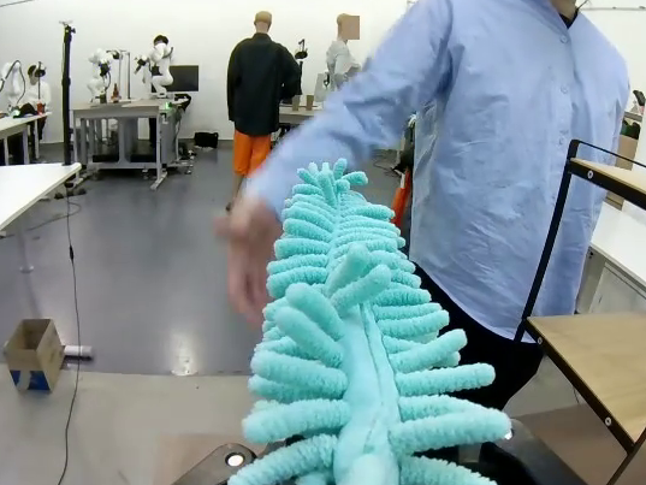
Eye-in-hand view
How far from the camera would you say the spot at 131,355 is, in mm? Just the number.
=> 1847
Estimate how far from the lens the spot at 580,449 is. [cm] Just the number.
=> 44.6
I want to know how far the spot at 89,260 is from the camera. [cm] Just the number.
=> 263.3
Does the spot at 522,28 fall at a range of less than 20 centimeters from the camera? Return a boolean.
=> false
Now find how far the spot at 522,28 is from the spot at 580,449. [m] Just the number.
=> 0.606
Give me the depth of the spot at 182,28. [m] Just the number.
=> 4.906
